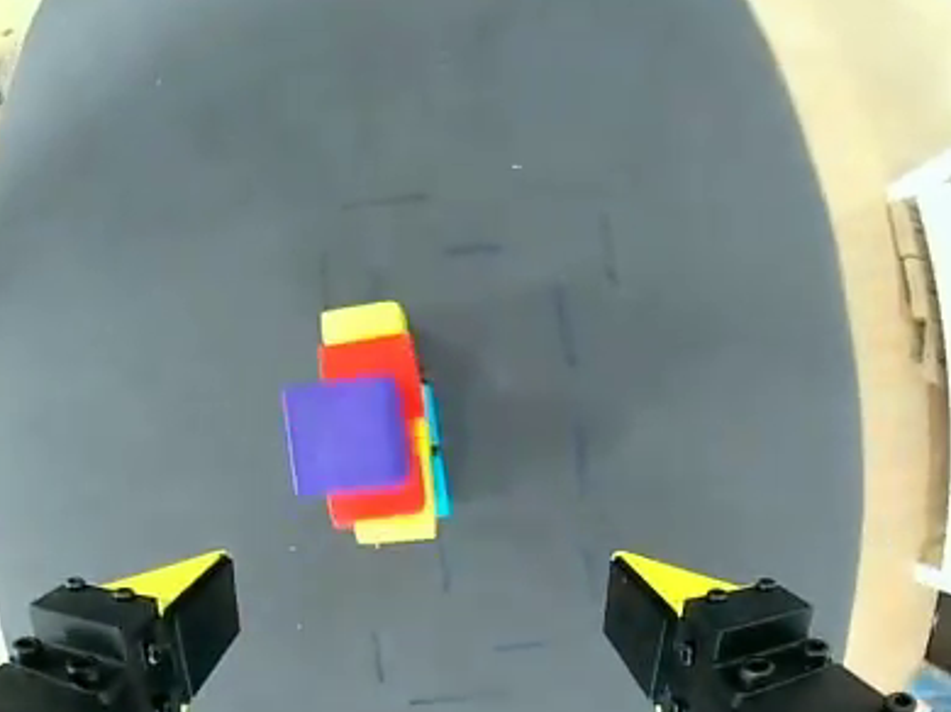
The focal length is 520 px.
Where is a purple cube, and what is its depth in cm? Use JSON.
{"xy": [345, 423], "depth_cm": 13.9}
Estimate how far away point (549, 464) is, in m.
0.278
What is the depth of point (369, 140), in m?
0.291
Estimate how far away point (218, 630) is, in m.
0.099
